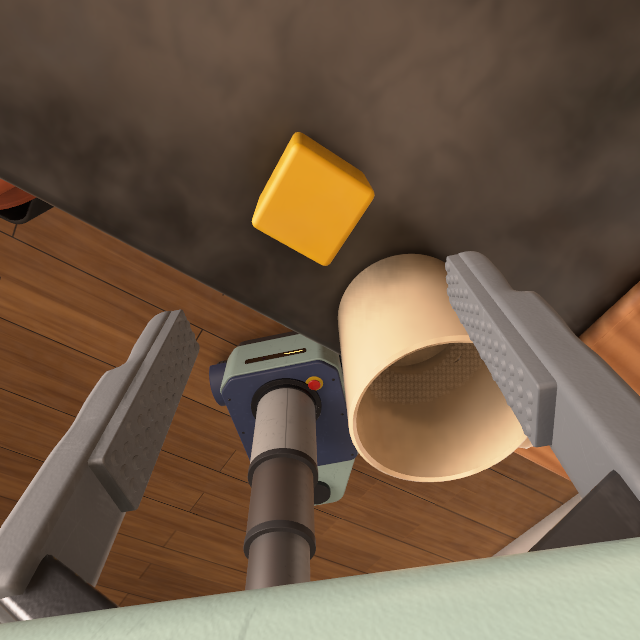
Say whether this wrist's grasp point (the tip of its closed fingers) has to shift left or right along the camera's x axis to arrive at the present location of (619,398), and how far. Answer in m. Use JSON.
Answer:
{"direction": "right", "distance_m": 0.049}

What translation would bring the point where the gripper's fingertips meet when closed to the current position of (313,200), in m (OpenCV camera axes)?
(-0.002, -0.057, 0.091)

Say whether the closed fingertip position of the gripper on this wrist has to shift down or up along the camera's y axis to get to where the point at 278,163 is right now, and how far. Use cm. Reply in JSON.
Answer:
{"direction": "up", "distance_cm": 8.6}

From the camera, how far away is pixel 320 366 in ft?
3.776

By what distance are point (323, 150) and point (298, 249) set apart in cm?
5.7

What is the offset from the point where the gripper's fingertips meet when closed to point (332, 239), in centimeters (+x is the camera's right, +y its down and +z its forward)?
(0.8, -3.9, 10.2)

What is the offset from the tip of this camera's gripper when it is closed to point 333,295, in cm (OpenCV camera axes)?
(1.1, -1.3, 17.5)

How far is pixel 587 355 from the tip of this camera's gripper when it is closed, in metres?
0.076

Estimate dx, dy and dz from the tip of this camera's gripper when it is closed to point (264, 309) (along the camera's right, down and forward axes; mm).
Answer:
(-39, -3, 180)

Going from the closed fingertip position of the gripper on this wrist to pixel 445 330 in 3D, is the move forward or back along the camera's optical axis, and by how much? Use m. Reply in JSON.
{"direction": "forward", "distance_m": 0.068}

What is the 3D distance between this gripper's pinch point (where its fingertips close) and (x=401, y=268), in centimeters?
14.9

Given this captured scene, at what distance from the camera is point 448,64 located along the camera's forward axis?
24.0 cm

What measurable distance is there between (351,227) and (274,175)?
0.050 m

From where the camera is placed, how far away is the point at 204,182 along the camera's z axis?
0.267m

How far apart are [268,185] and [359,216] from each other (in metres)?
0.054

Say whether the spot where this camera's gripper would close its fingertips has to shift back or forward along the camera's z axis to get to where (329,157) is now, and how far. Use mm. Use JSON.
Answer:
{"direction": "forward", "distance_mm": 97}

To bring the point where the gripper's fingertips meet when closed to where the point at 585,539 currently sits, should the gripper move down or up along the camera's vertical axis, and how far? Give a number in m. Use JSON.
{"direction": "down", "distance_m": 0.032}

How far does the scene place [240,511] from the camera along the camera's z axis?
1.809 metres

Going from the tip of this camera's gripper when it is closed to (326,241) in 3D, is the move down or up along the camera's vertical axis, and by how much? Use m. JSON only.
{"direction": "up", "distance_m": 0.038}

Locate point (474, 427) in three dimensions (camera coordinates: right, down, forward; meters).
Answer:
(0.094, 0.066, 0.264)
